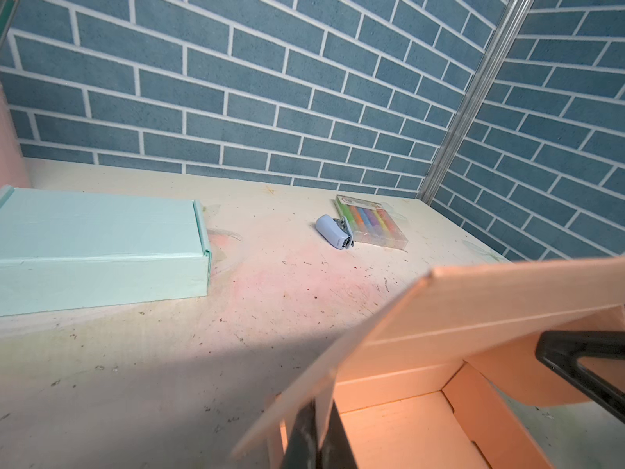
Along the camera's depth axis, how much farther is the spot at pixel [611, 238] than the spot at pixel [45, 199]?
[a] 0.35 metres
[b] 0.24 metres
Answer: [b] 0.24 metres
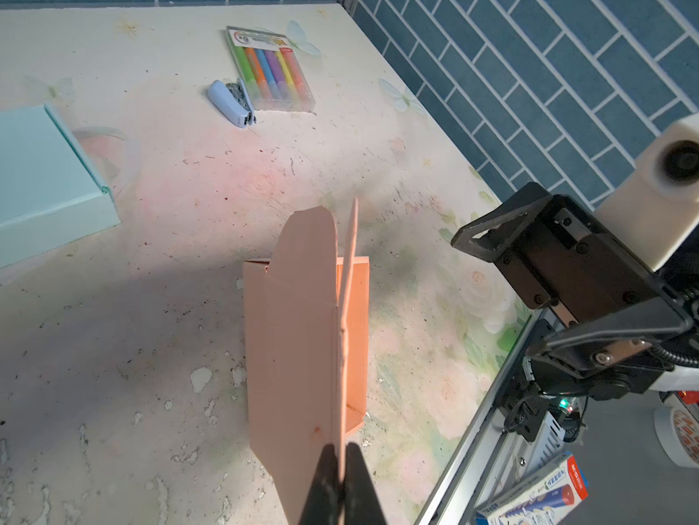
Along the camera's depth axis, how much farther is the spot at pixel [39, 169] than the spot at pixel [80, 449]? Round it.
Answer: 0.04 metres.
